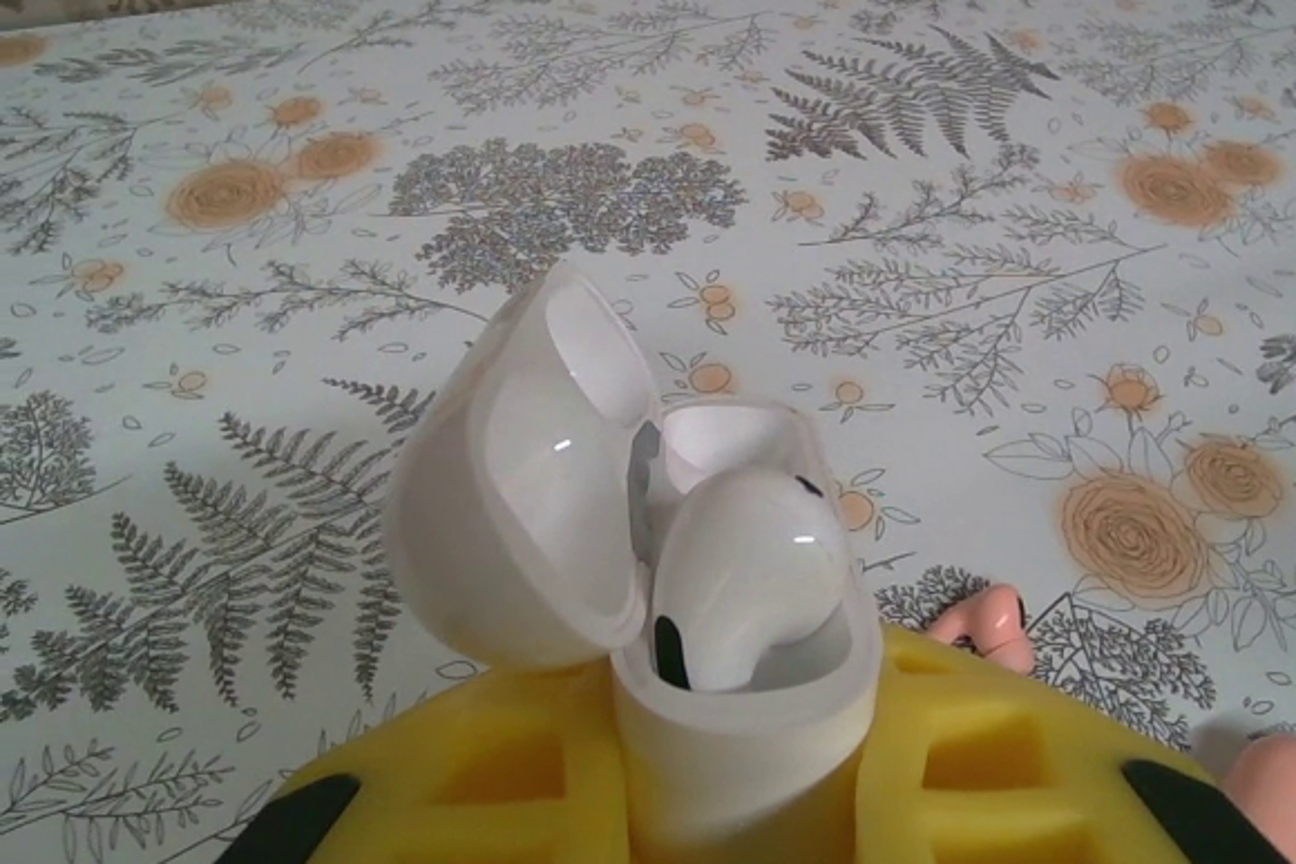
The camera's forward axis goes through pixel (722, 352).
position of the lid wrt camera, x right, y down, z forward, units m?
(-0.015, 0.011, 0.059)
Roughly where is the seated earbud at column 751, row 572 relative to the camera, in m? Use x right, y down, z forward for the axes and give x, y, z.
(0.002, 0.016, 0.065)
